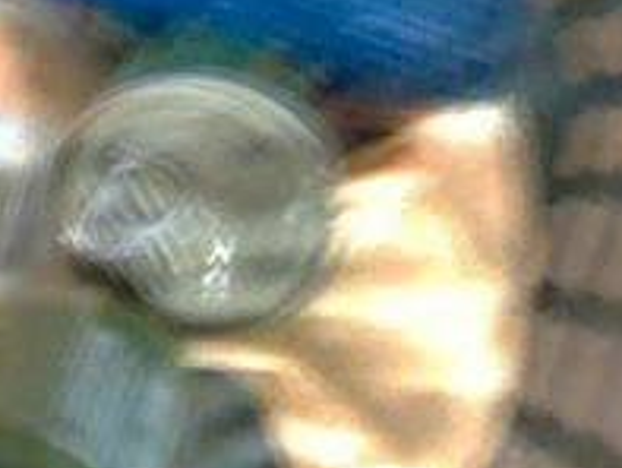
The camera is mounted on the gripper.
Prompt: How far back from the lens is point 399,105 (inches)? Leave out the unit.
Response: 11.0

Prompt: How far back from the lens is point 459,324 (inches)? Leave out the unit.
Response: 11.9

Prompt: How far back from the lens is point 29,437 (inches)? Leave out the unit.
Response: 9.2

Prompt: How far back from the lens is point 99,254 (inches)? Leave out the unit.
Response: 10.5

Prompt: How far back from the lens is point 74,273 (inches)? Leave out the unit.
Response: 10.7

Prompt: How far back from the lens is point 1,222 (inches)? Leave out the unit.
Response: 11.3

